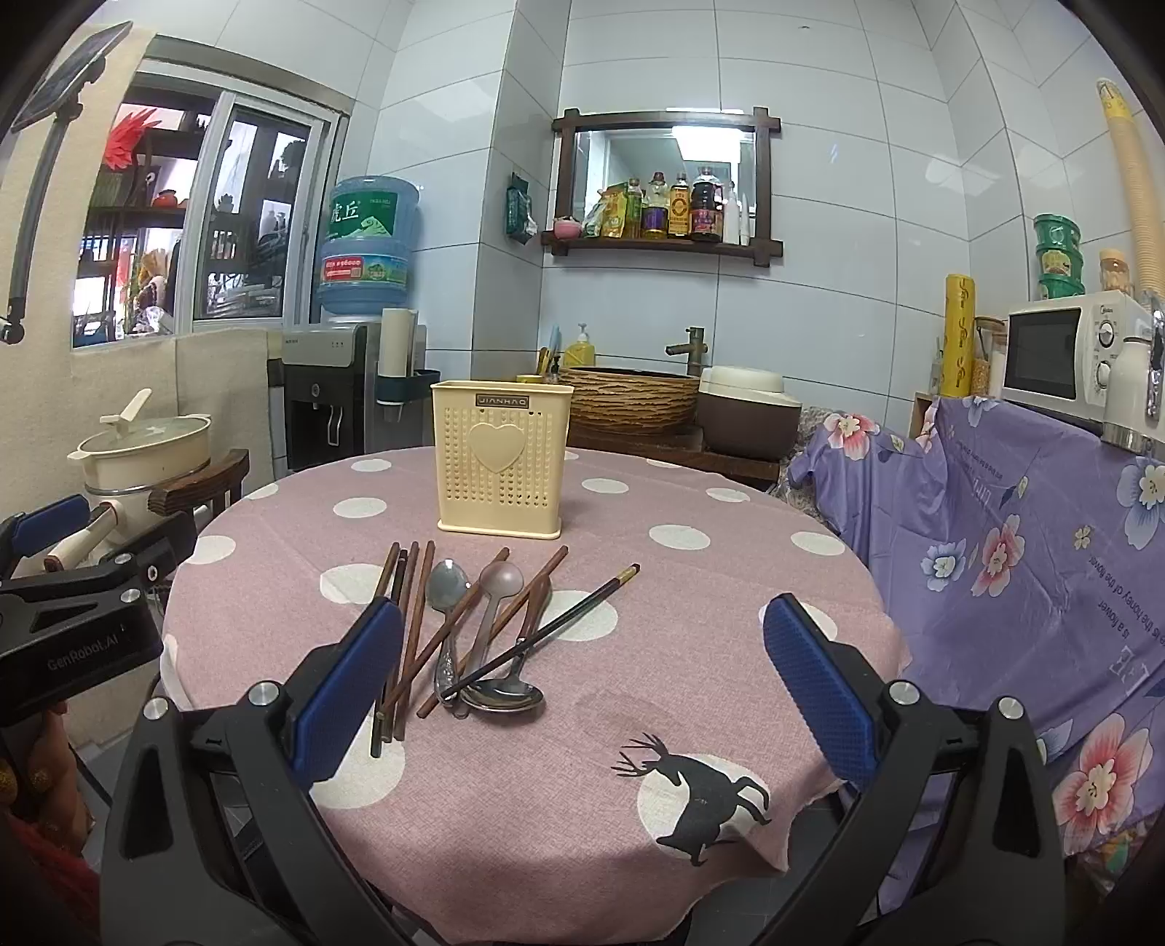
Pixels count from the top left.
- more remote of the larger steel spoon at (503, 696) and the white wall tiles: The white wall tiles.
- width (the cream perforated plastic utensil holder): 0.13 m.
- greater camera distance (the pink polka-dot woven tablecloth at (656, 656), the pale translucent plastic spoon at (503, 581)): The pale translucent plastic spoon.
